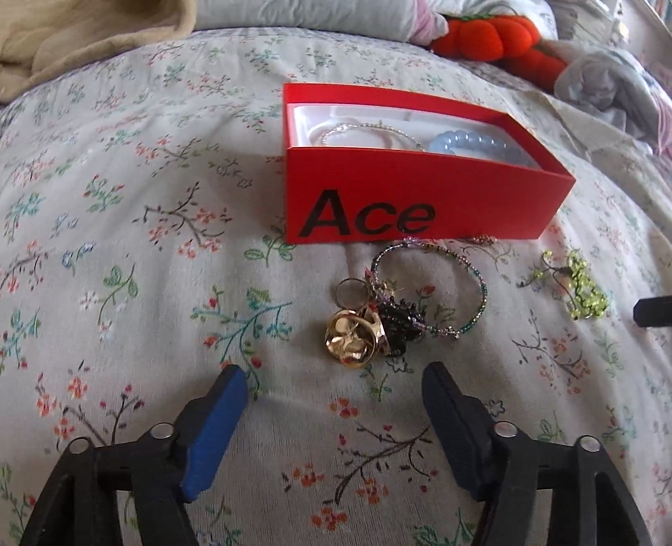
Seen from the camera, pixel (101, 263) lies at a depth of 12.9 centimeters.
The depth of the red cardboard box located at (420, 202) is 15.1 centimeters.
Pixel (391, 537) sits 7.9 centimeters from the camera.
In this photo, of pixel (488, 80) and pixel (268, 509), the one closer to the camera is pixel (268, 509).
